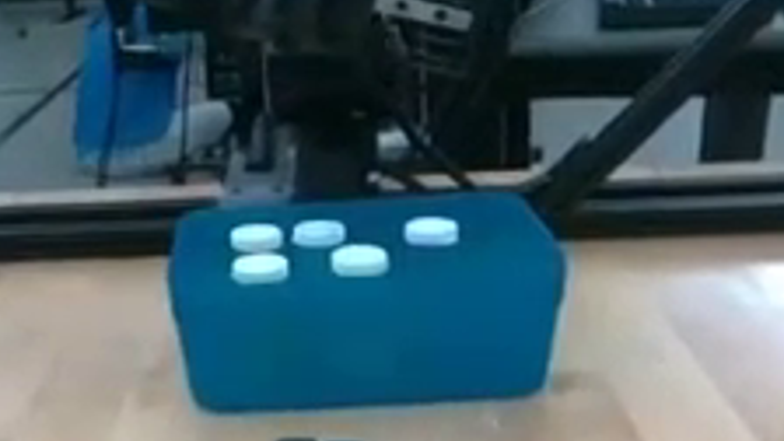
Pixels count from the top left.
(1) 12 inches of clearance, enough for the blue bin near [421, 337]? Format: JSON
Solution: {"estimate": true}
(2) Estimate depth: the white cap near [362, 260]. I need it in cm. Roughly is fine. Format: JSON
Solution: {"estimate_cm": 54}
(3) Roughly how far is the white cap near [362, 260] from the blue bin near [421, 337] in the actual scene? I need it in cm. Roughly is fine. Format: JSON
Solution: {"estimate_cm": 5}
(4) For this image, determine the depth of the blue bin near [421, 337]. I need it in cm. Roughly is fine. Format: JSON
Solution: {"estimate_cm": 52}
